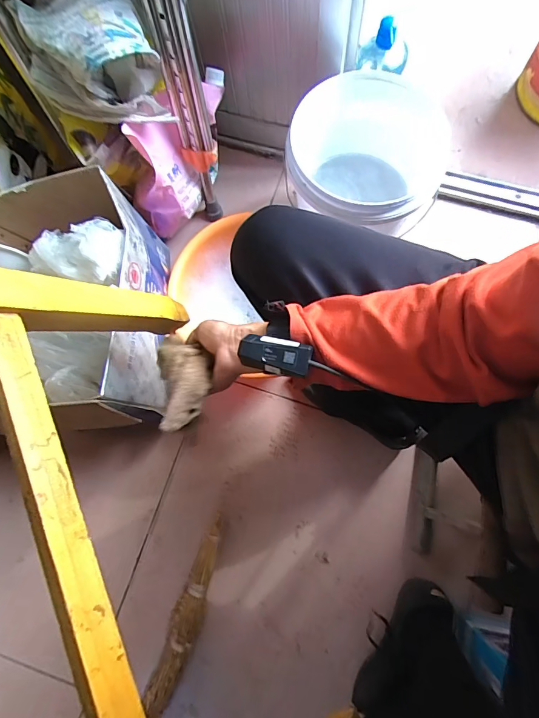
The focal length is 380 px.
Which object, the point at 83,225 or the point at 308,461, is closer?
the point at 83,225

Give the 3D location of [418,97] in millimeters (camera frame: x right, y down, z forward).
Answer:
(267, -470, 675)

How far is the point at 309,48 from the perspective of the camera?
2.451ft

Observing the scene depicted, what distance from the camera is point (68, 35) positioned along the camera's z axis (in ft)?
1.67

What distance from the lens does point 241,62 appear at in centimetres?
77.6

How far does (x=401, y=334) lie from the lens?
33.3 cm

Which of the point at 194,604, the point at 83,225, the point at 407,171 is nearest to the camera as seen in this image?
the point at 83,225

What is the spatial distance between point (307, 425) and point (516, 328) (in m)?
0.55

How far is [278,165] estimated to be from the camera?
0.91 meters

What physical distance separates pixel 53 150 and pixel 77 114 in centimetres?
30.8

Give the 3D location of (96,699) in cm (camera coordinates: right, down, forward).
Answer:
(-11.5, 22.8, 26.5)

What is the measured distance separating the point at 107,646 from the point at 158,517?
501mm

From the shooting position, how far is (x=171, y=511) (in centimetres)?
76.6

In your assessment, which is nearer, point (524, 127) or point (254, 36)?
point (254, 36)

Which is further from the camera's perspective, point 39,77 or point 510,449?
point 39,77

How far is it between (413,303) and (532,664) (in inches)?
18.96

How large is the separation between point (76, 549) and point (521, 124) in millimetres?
1201

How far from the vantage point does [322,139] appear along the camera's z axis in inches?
29.19

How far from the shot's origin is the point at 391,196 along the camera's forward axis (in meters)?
0.80

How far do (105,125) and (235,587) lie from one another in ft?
2.76

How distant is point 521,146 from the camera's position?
88.6 cm

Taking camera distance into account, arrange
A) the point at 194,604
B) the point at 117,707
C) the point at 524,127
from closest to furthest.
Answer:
the point at 117,707 < the point at 194,604 < the point at 524,127

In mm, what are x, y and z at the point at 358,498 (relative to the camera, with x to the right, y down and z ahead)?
(171, 265, 728)
